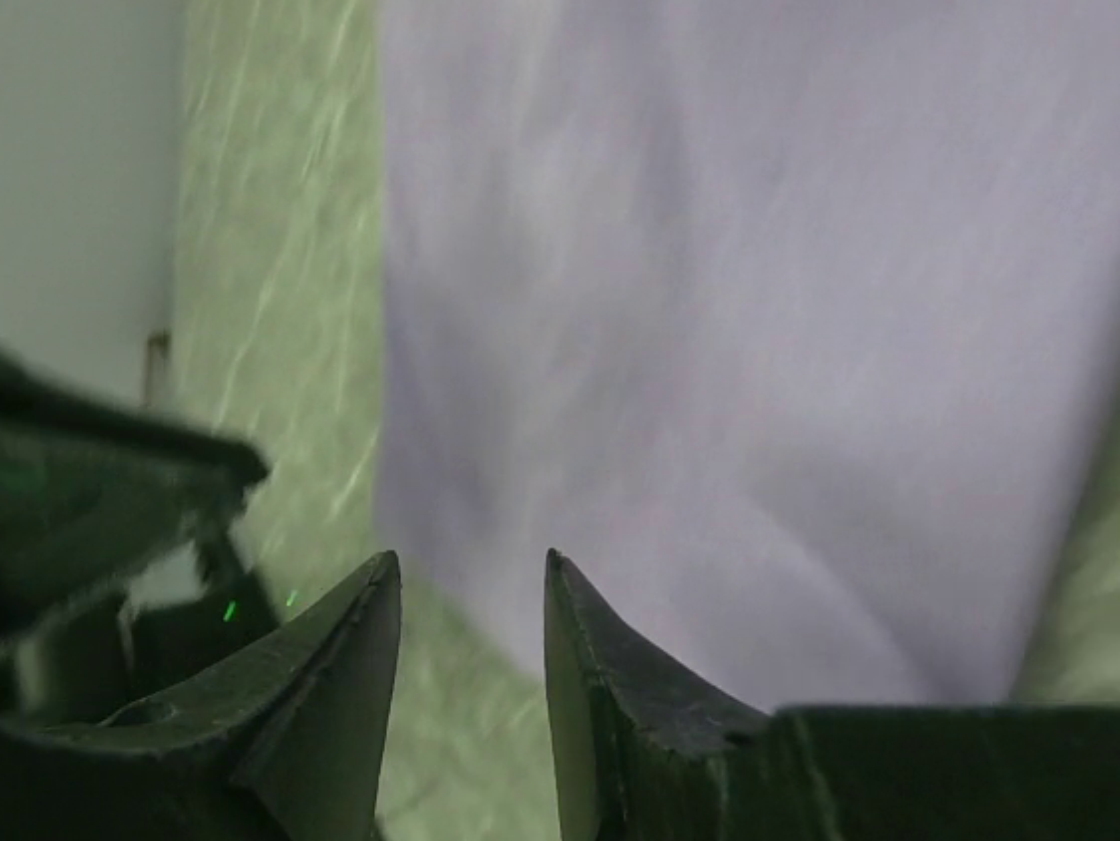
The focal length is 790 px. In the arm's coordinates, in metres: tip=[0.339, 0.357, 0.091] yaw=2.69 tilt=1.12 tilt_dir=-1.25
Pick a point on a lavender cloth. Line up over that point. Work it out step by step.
Lavender cloth: pixel (754, 278)
Where the gripper would land: (725, 520)
Error right in the picture: about 0.006 m
Error up in the picture: about 0.057 m
Picture right, in the arm's axes = (cos(yaw), sin(yaw)) = (cos(2.69), sin(2.69)) = (-0.900, 0.436)
Picture up, in the arm's axes = (-sin(yaw), cos(yaw)) = (-0.436, -0.900)
Move = error right * picture right + error up * picture up = 0.006 * (-0.900, 0.436) + 0.057 * (-0.436, -0.900) = (-0.030, -0.049) m
Target = tip + move = (0.339, 0.357) + (-0.030, -0.049) = (0.309, 0.308) m
Length of the move = sqrt((-0.030)^2 + (-0.049)^2) = 0.057 m
Lined up already (within 0.02 m)? 0.057 >= 0.02, so no
